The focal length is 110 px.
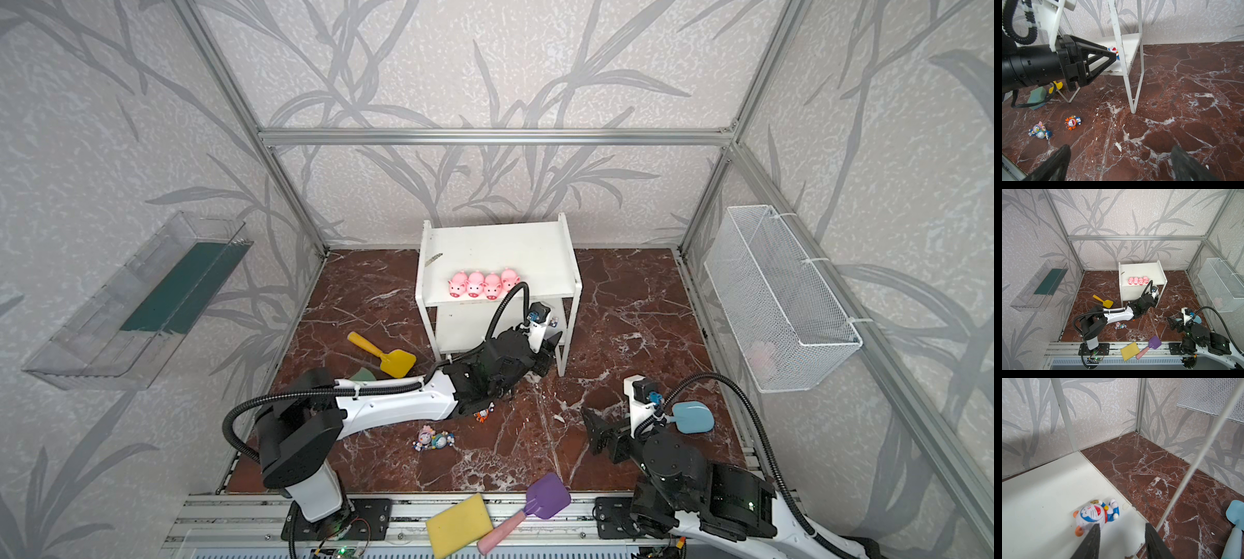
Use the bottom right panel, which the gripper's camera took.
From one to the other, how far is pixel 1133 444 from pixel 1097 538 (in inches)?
19.92

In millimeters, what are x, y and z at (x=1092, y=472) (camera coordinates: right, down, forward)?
(-53, 6, 187)

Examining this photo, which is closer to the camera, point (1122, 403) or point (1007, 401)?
point (1007, 401)

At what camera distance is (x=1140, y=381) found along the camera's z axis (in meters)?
0.552

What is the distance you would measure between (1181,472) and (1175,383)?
35.1cm

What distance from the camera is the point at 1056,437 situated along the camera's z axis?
46.3cm

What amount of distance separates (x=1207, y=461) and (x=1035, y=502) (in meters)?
0.593

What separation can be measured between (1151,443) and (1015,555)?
1.876 ft

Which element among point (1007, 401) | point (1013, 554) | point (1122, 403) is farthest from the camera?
point (1122, 403)

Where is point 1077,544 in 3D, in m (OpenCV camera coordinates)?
(-0.048, 0.074, 0.114)

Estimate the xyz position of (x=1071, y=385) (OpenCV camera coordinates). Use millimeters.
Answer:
(-195, -292, 405)

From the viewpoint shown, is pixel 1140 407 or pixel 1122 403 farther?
pixel 1140 407

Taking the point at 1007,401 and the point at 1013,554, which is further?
the point at 1007,401

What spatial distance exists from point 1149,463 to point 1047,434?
0.430m

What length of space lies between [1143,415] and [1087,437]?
354mm

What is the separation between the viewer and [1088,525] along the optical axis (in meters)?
0.111

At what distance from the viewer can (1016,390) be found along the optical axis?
1.079 ft

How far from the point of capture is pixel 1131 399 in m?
0.591

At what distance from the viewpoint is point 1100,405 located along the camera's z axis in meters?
0.511

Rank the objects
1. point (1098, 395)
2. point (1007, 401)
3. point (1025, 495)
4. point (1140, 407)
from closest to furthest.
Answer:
point (1025, 495) → point (1007, 401) → point (1098, 395) → point (1140, 407)

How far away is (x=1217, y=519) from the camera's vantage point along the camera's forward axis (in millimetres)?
303

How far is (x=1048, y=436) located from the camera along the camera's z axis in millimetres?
441

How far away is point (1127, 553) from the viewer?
0.354 feet
